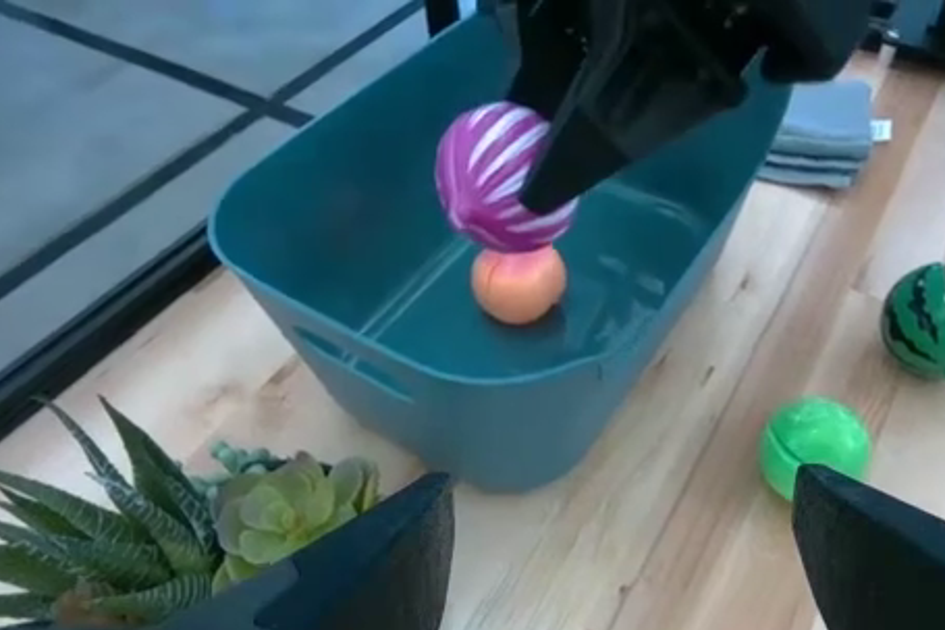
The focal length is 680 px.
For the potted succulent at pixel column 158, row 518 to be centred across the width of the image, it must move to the right.
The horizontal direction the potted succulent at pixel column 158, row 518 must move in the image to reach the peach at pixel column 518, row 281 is right.
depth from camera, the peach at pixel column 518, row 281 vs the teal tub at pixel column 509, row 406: farther
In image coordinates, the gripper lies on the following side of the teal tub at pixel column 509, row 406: right.
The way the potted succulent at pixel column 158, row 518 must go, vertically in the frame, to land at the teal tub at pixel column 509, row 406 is up.
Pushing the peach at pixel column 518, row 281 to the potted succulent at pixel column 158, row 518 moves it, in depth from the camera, closer
